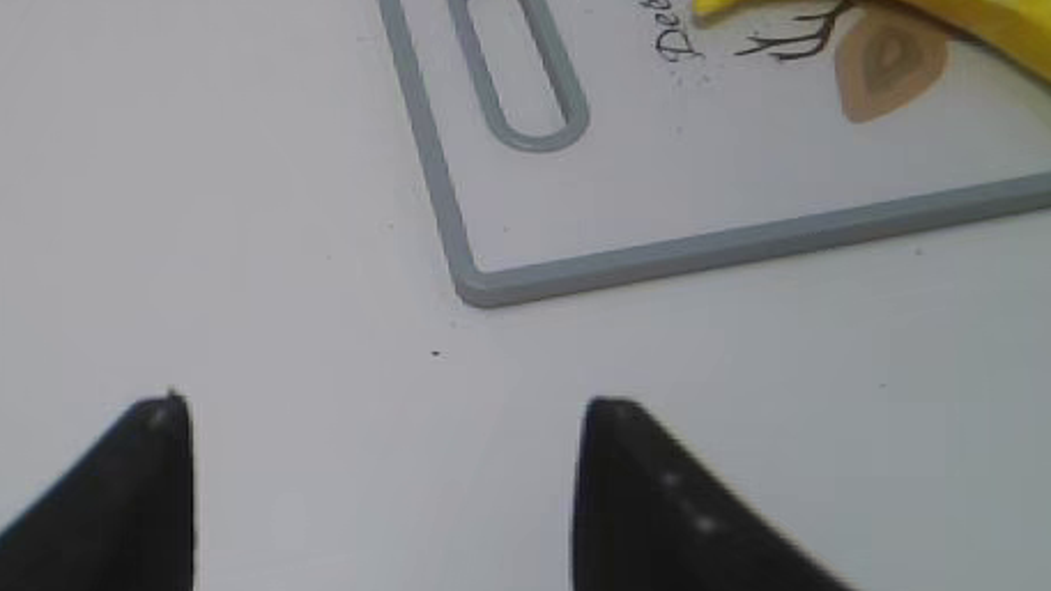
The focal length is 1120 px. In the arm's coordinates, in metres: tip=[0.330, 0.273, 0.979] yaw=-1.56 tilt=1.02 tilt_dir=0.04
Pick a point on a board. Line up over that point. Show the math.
Board: at (656, 270)
Where the gripper would land: below the image
Error right in the image ≈ 0.090 m
Error up in the image ≈ 0.171 m
Image right, in the arm's axes = (cos(yaw), sin(yaw)) = (cos(-1.56), sin(-1.56)) = (0.011, -1.000)
Image up, in the arm's axes = (-sin(yaw), cos(yaw)) = (1.000, 0.011)
Move = error right · image right + error up · image up = 0.090 · (0.011, -1.000) + 0.171 · (1.000, 0.011) = (0.172, -0.088) m
Goal = tip + move = (0.330, 0.273) + (0.172, -0.088) = (0.502, 0.185) m
Distance to move = √(0.172² + (-0.088)²) = 0.193 m
Lined up to begin with (within 0.02 m)? 0.193 ≥ 0.02, so no
